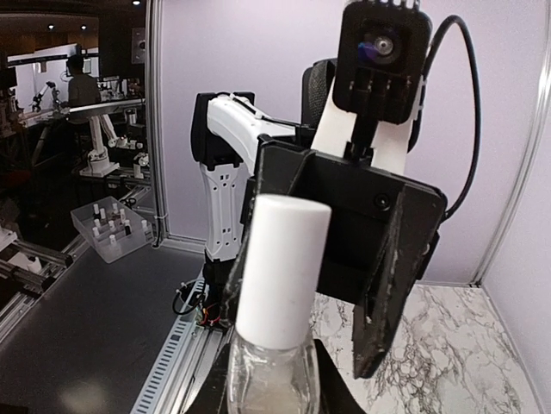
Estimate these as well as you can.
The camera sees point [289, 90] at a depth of 65.7 cm.
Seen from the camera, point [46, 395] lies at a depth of 36.6 cm.
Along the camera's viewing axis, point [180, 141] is 75.1 cm out.
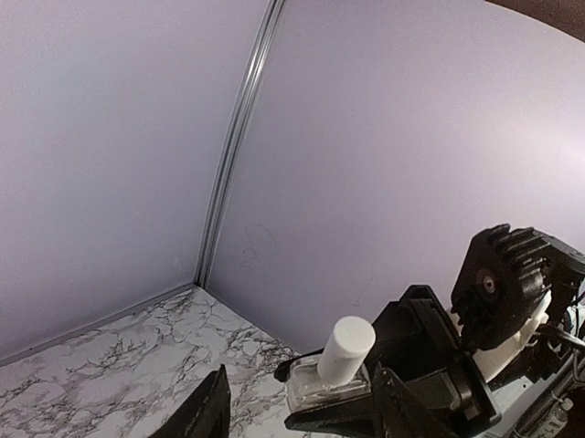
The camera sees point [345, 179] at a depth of 67.0 cm.
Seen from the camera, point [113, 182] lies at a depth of 53.7 cm.
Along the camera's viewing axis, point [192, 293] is 82.7 cm out.
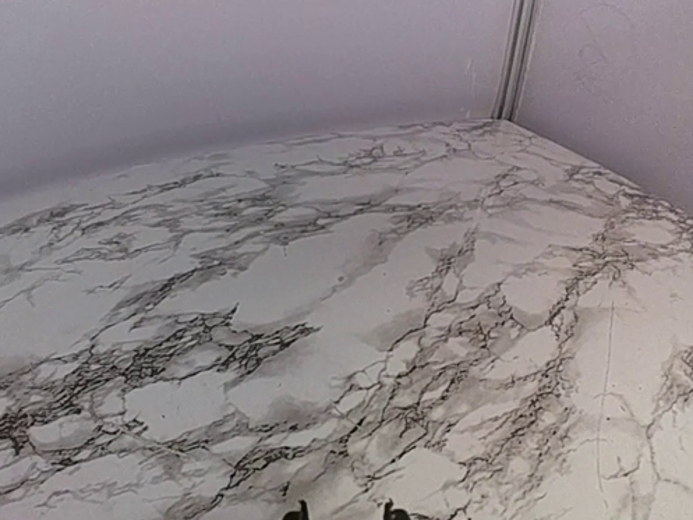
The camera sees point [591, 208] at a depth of 49.4 cm.
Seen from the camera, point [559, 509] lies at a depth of 19.2 cm.
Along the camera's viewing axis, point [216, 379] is 24.9 cm out.
